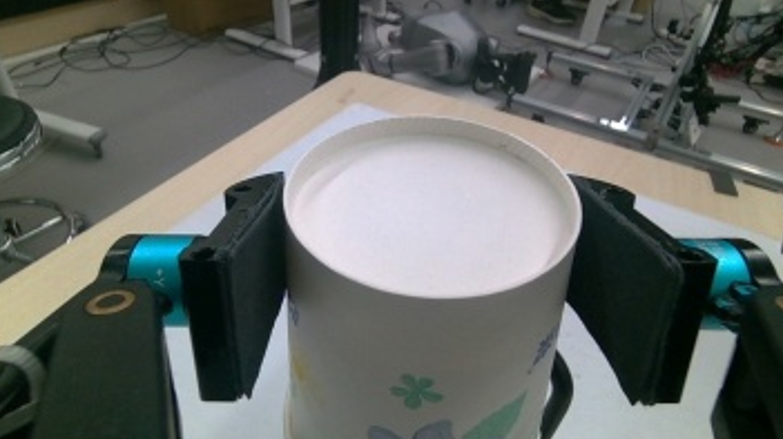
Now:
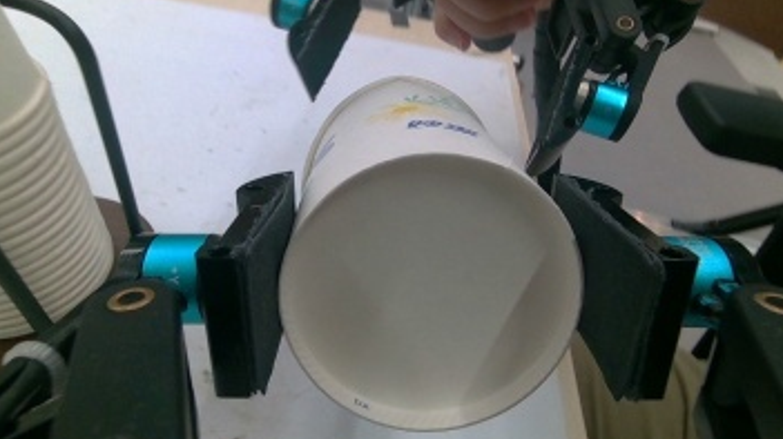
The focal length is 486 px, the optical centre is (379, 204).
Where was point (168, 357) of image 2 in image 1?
on the gripper
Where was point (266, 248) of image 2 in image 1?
on the gripper
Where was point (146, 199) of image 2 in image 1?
hidden
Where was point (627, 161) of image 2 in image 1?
out of view
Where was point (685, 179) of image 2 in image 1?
out of view
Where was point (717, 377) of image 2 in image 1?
on the gripper
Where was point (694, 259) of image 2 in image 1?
on the gripper
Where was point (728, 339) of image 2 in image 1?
on the gripper
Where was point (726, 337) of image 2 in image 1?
on the gripper
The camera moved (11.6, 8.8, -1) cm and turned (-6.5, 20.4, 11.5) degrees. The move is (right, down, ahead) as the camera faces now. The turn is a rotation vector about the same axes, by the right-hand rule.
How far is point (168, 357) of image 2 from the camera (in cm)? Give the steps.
Same point in image 1: it moves with the camera, so can't triangulate
Depth by eye ≈ 5.8 cm
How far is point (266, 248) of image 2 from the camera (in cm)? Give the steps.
Same point in image 1: it moves with the camera, so can't triangulate
Depth by eye ≈ 8.4 cm
